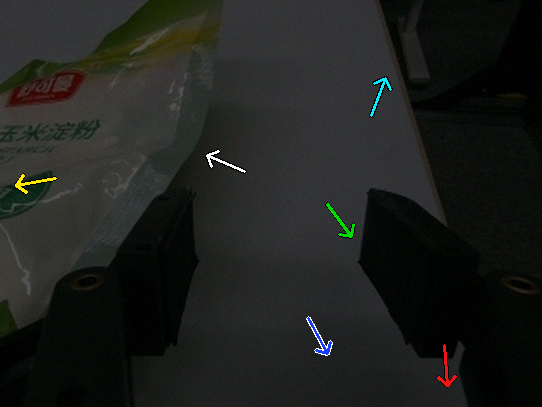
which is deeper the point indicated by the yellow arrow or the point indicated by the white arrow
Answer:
point indicated by the white arrow
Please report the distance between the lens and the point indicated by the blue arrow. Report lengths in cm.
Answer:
11.7
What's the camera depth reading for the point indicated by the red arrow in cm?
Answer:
11.1
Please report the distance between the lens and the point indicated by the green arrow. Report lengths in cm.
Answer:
14.5
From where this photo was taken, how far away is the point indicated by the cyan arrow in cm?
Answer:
21.2
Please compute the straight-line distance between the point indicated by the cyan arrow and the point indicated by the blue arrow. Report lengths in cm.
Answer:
15.8
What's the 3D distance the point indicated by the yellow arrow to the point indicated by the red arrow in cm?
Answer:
13.7
